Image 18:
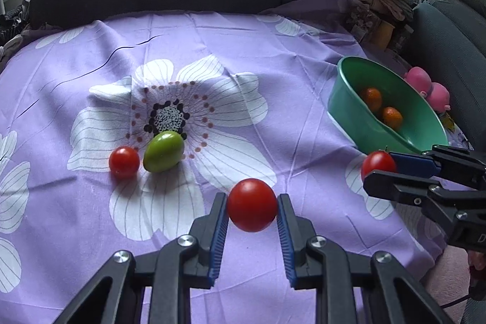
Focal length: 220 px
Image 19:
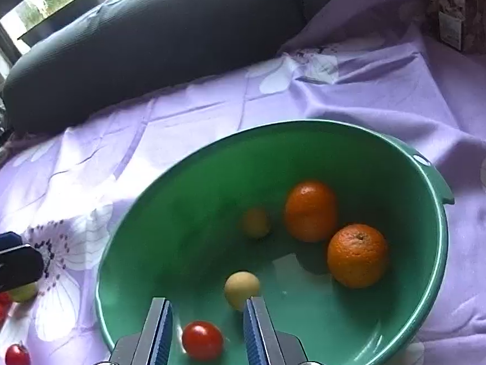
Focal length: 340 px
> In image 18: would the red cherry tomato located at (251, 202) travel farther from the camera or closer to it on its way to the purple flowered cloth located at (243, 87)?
farther
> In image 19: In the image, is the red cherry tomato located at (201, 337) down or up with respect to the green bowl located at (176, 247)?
down
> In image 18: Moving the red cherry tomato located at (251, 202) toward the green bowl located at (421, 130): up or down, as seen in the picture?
up
